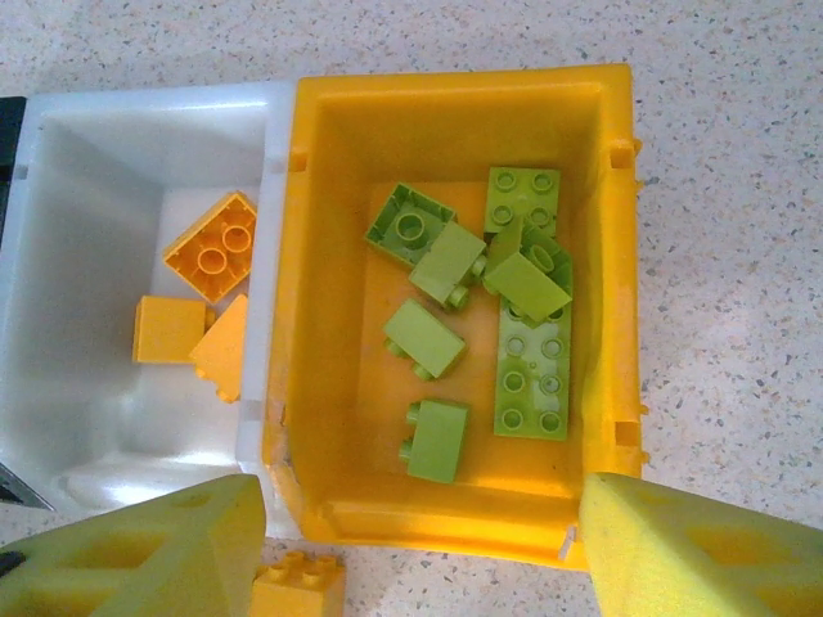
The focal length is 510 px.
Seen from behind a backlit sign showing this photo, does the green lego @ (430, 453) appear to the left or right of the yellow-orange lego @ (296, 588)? Left
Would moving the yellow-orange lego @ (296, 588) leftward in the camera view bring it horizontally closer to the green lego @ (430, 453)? No
